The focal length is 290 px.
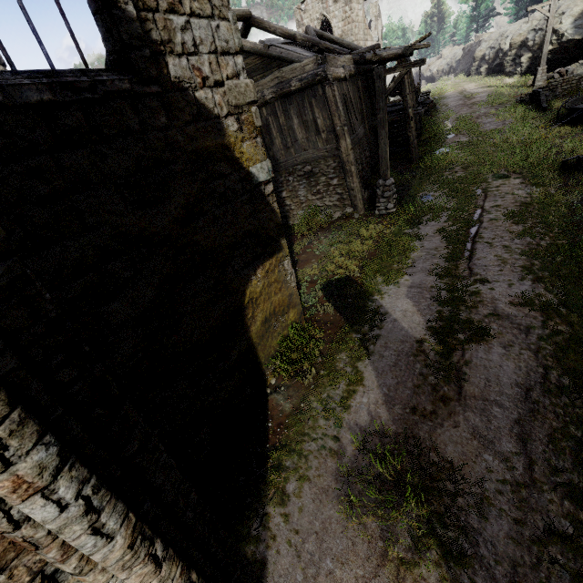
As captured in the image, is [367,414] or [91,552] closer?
[91,552]

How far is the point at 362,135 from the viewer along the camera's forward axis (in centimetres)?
1380

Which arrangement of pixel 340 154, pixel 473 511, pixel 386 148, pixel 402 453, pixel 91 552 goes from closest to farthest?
1. pixel 91 552
2. pixel 473 511
3. pixel 402 453
4. pixel 386 148
5. pixel 340 154

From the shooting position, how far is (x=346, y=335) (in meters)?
7.14

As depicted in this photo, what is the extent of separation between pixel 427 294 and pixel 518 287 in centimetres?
193

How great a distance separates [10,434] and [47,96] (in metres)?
3.24

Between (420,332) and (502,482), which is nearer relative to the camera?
(502,482)

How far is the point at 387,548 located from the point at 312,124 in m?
12.3

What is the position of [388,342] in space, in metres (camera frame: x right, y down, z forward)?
(2.15, 1.12, 6.47)

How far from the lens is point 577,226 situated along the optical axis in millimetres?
7836

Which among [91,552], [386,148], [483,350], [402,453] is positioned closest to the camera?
[91,552]

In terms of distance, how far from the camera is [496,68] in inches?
1255

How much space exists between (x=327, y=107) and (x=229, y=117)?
7450 millimetres

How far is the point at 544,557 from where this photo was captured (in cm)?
348

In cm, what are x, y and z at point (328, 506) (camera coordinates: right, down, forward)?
(56, 328, 444)

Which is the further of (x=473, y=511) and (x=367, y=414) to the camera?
(x=367, y=414)

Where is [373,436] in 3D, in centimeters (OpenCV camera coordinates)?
(142, 253, 507)

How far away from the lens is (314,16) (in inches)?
1048

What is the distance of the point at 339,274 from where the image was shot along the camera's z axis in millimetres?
9188

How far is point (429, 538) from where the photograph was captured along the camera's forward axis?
12.7 feet

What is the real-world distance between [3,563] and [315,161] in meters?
12.7

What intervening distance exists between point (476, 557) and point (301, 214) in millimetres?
11978

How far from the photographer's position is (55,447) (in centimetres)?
144
